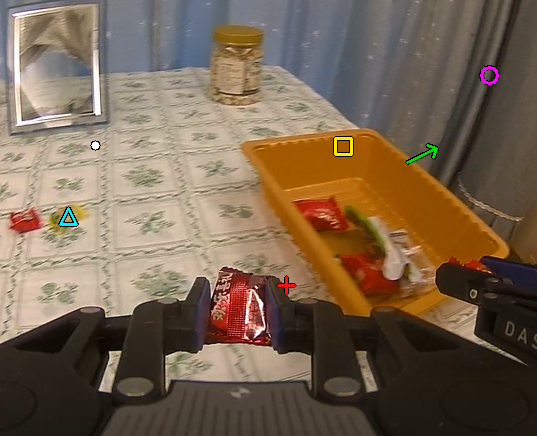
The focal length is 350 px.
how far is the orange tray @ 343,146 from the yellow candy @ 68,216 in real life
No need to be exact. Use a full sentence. A straight line from the yellow candy @ 68,216 to the orange tray @ 343,146 would be 362 millimeters long.
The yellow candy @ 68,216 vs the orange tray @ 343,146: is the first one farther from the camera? No.
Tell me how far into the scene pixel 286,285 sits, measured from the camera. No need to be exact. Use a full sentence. The distance between the lens and pixel 286,285 is 342 millimeters.
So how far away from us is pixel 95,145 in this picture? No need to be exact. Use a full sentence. The distance between the lens and pixel 95,145 is 471 millimeters.
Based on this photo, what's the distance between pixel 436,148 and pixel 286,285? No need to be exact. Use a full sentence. In the real scene, pixel 436,148 and pixel 286,285 are separated by 1250 millimeters, point to point.
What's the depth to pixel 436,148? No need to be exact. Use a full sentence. The estimated depth of pixel 436,148 from the camera is 1331 millimeters.
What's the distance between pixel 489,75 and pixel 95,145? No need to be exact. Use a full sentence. The distance of pixel 489,75 from pixel 95,145 is about 1345 millimeters.
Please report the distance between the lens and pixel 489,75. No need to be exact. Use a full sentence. Seen from the camera, pixel 489,75 lies at a depth of 1086 millimeters.
